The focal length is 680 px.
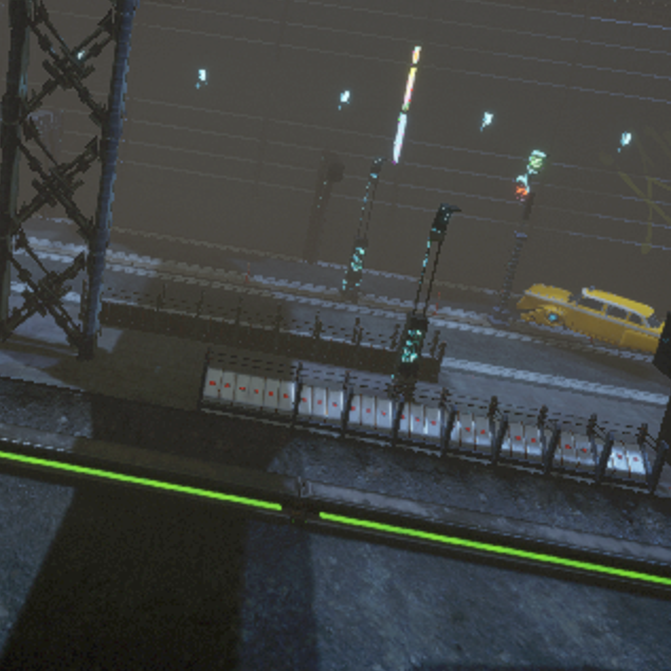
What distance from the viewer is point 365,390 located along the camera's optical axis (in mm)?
19963

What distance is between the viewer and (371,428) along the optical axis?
57.8 ft

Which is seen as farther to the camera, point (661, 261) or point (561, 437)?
point (661, 261)

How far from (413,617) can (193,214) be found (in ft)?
65.5

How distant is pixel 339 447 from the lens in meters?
17.4

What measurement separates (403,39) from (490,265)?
10655 mm

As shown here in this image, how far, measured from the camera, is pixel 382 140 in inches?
1134

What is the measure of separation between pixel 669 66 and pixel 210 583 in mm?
26752

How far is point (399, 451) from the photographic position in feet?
57.7

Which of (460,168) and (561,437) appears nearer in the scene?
(561,437)

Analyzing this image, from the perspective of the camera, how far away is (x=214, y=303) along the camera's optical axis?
23.4 meters

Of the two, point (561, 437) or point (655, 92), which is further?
point (655, 92)

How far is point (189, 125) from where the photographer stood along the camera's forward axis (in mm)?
27814

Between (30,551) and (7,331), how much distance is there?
6.54 meters

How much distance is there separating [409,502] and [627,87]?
21273mm

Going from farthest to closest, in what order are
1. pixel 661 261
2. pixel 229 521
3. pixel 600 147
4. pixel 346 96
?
1. pixel 661 261
2. pixel 600 147
3. pixel 346 96
4. pixel 229 521

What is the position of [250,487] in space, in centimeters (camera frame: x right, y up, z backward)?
(-195, -312, -1535)

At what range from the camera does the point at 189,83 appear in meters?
27.2

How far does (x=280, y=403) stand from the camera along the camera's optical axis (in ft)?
56.8

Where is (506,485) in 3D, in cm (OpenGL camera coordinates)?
(376, -325, -1794)

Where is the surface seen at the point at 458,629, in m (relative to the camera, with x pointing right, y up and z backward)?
(2.02, -5.16, -14.43)

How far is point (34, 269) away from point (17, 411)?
328 inches

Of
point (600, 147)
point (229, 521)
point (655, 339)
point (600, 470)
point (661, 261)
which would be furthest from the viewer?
point (661, 261)
